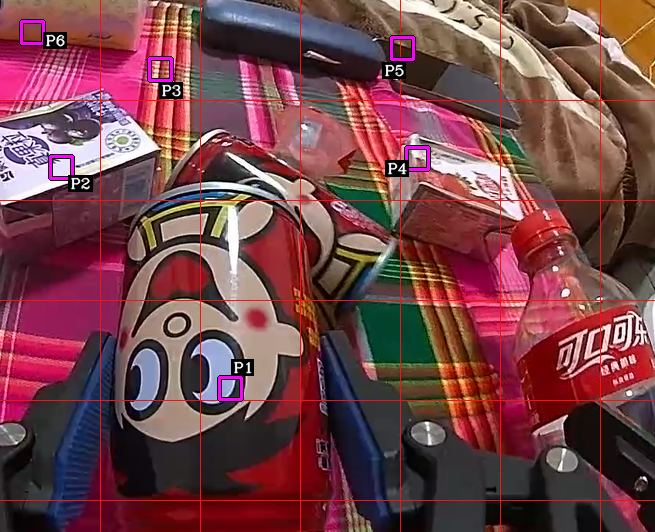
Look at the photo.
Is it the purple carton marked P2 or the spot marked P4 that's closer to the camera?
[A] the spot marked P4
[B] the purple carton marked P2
B
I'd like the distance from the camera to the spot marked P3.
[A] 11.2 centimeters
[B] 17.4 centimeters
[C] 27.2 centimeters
C
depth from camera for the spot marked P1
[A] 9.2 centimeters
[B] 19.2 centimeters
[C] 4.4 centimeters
A
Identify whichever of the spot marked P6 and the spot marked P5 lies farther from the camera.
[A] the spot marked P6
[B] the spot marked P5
B
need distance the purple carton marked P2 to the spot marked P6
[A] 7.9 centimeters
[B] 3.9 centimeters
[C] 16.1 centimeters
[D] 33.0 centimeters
C
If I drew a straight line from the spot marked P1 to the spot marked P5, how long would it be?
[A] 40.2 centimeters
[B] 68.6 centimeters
A
